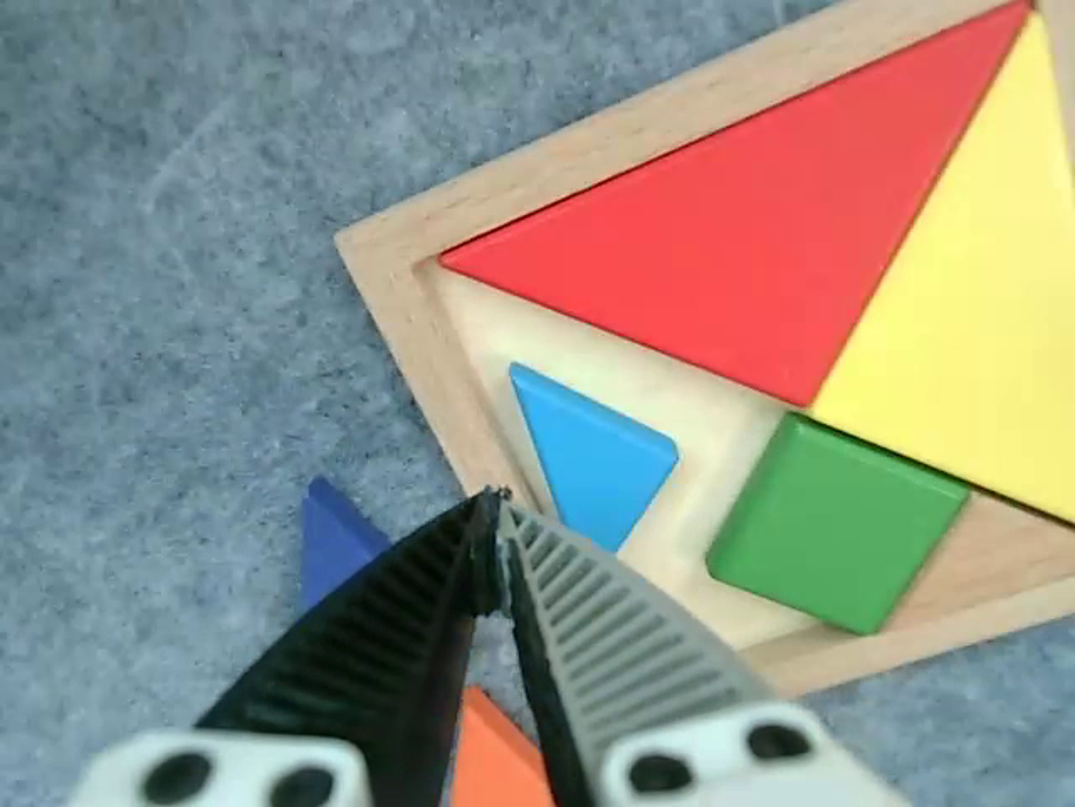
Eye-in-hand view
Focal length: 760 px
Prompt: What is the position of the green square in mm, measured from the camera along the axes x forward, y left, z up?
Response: 140, -55, -22

